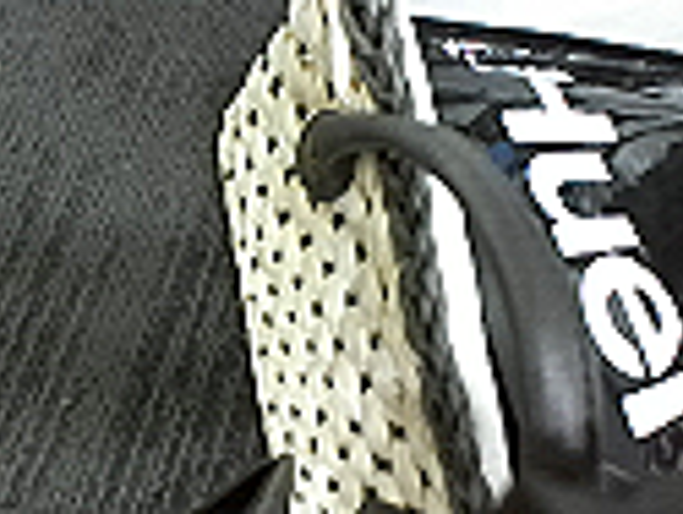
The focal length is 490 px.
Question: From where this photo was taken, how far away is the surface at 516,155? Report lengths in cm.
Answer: 20

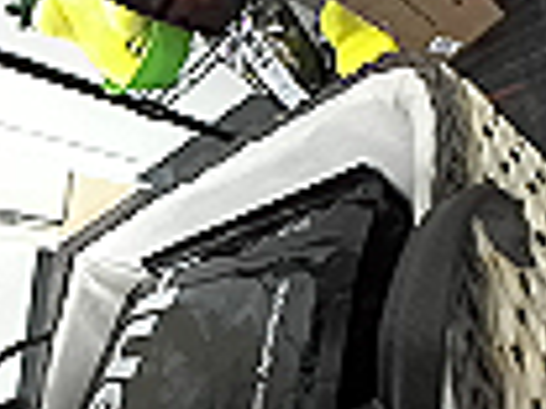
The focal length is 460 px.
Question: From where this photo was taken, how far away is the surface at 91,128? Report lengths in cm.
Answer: 172

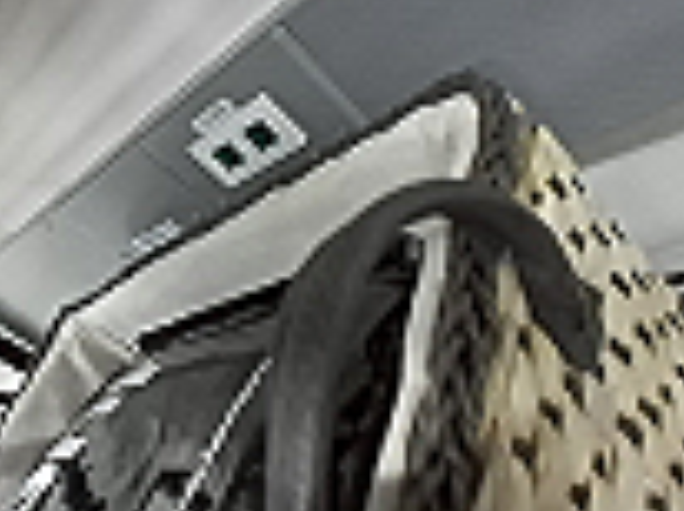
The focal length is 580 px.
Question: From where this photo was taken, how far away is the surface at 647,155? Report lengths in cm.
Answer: 30

